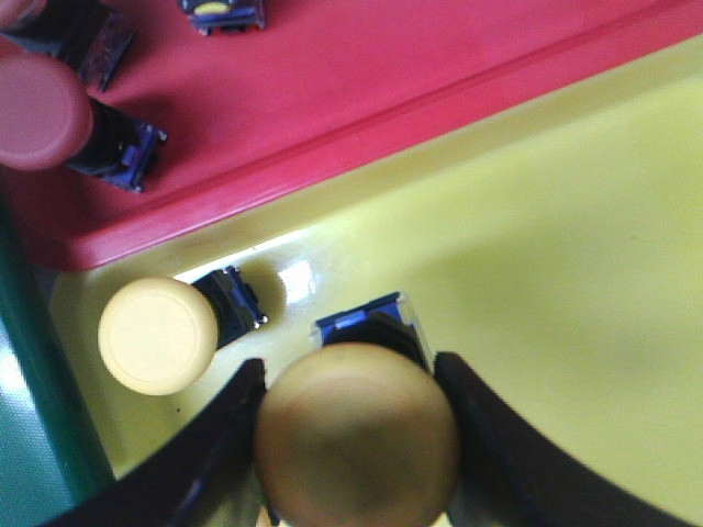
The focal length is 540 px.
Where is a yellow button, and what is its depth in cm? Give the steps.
Position in the image: (357, 434)
Opposite edges: (258, 418), (453, 418)
Apparent size = 453 − 258 = 195 px
Real size ≈ 3.3 cm
Depth = focal length × real size ÷ apparent size = 540 × 3.3 ÷ 195 = 9.1 cm
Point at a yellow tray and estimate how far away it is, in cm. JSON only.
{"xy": [571, 286], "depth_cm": 24.8}
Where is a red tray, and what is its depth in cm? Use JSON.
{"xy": [363, 99], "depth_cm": 25.0}
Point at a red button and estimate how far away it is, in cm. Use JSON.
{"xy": [44, 110], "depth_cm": 17.8}
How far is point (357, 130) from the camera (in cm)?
22.9
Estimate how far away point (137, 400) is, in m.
0.241
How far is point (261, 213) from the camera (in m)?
0.231
